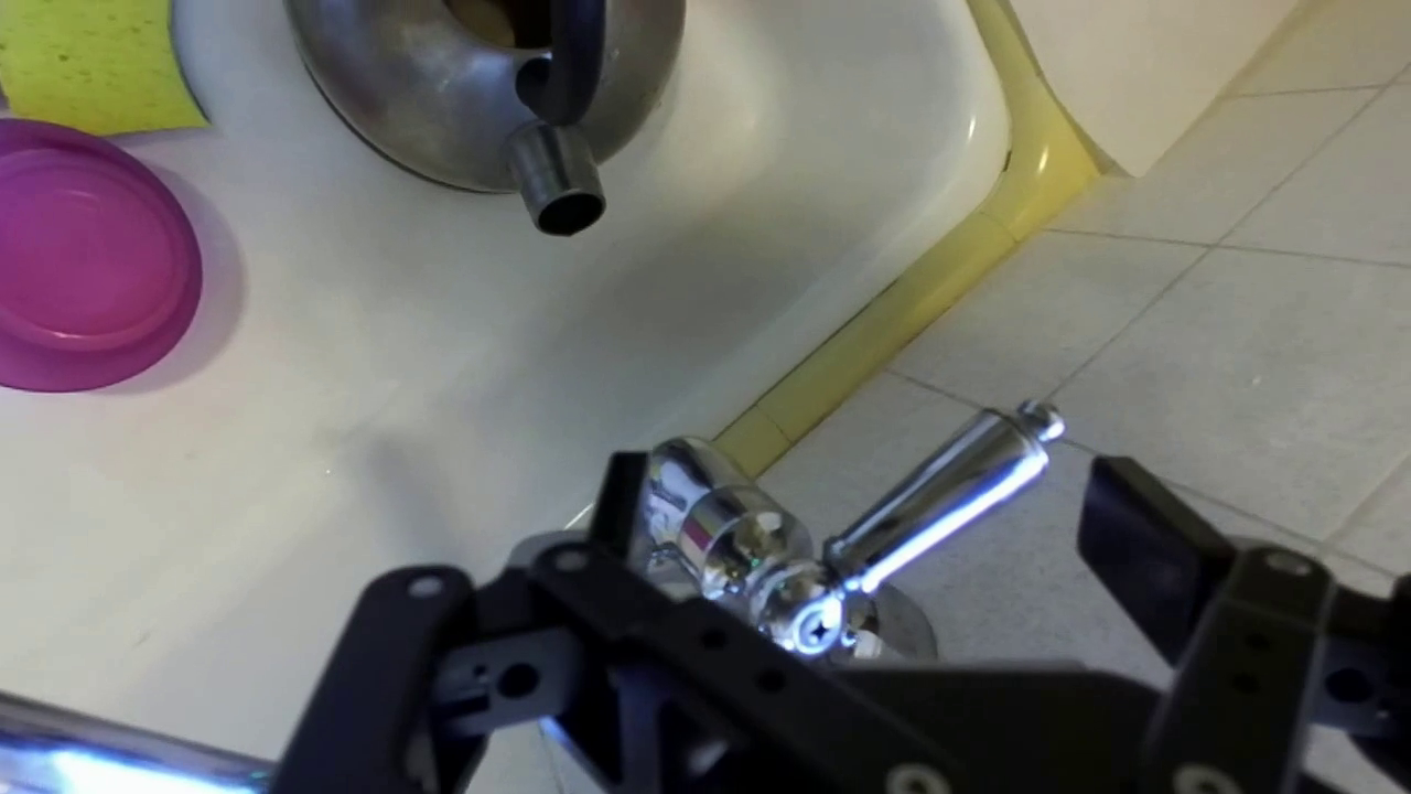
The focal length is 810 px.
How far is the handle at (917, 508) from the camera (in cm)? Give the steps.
Physical size ≈ 6.3 cm
Edges: (833, 569), (1055, 411)
Size in the image = √((1055 − 833)² + (569 − 411)²) = 272 px
Distance from the camera = focal length × physical size ÷ size in the image = 810 × 6.3 ÷ 272 = 18.8 cm
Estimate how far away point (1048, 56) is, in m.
0.39
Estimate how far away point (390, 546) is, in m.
0.49
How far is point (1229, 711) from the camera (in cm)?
7.9
